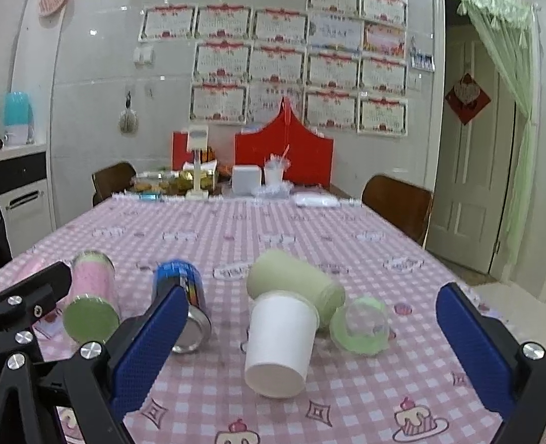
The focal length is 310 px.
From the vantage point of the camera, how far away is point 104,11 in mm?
1162

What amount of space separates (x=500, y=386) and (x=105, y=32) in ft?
5.818

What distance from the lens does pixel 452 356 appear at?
28.9 cm

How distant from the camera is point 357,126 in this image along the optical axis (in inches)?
56.79

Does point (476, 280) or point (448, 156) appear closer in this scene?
point (476, 280)

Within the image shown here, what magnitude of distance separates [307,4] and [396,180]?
38.43 inches

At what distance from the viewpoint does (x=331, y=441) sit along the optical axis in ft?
0.669

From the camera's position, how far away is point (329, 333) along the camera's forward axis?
0.350 metres

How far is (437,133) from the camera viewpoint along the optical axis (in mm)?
1481

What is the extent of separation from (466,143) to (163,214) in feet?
7.305

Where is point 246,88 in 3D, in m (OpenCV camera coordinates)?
(-0.136, -0.615, 1.355)

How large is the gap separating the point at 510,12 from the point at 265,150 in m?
1.863

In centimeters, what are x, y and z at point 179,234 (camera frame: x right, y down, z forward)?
(-20.2, 3.0, 65.5)

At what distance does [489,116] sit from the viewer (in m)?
1.782

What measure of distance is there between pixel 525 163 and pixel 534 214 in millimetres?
379

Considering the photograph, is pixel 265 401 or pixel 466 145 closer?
pixel 265 401

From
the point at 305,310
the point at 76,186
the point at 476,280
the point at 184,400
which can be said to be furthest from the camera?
the point at 476,280

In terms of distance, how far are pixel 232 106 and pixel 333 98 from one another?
487 millimetres

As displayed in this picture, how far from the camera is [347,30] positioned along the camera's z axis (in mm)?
1294

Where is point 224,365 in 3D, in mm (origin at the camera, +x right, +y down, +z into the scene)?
(-53, 147, 295)

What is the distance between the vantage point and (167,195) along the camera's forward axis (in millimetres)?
997

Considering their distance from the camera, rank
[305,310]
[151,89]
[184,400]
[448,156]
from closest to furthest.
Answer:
[184,400] → [305,310] → [151,89] → [448,156]

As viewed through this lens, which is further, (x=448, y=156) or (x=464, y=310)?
(x=448, y=156)
